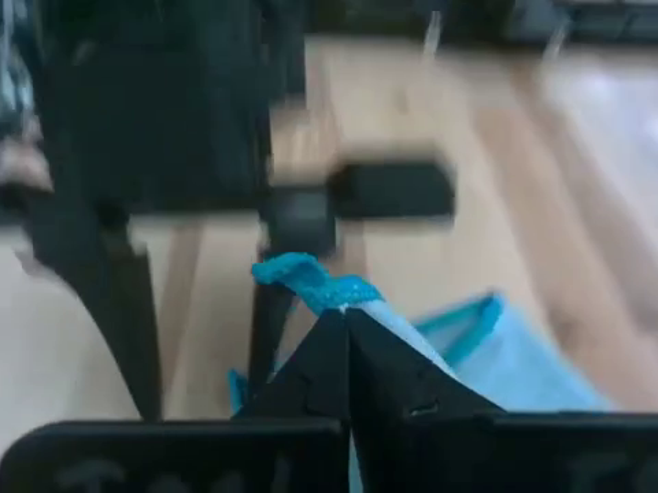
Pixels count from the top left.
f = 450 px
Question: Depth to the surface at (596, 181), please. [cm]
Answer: 30

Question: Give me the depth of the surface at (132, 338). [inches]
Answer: 6

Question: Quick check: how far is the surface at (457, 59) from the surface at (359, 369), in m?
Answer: 0.37

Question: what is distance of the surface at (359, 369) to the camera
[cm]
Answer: 8

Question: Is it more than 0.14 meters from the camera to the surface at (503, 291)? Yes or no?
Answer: Yes.

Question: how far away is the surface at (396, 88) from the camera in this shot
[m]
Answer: 0.35

